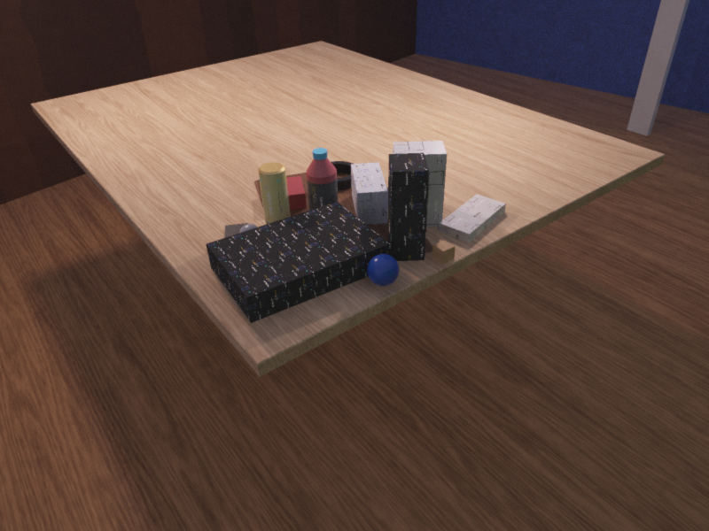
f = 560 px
From where the picture was taken, the cube at x=443, y=251 is about 1.039 meters away.
Of the box at x=370, y=193 and point x=208, y=343, the one with the larger depth is point x=208, y=343.
The z-distance from the camera to the can at x=274, y=191 is 1.111 meters.
In terms of distance to the camera, between point x=331, y=236 and point x=252, y=76 the larger belongs to point x=252, y=76.
Point x=260, y=303 appears at a camera distance of 0.924 meters.
